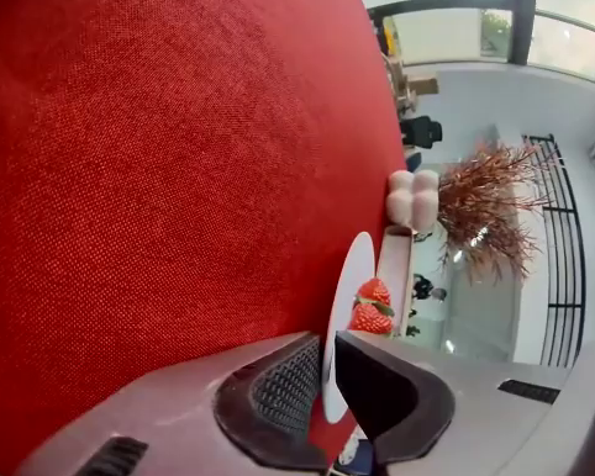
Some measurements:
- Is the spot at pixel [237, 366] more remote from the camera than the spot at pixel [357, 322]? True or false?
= false
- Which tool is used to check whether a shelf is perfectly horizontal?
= A spirit level
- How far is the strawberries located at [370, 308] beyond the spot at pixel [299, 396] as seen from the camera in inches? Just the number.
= 2.5
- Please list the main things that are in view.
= Gripper, fabric surface, plate, strawberries, dried branches, windows
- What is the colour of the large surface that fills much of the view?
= Red
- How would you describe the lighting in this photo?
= The scene is brightly lit, with daylight coming through windows.
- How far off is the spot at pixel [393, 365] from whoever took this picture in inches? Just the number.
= 2.3
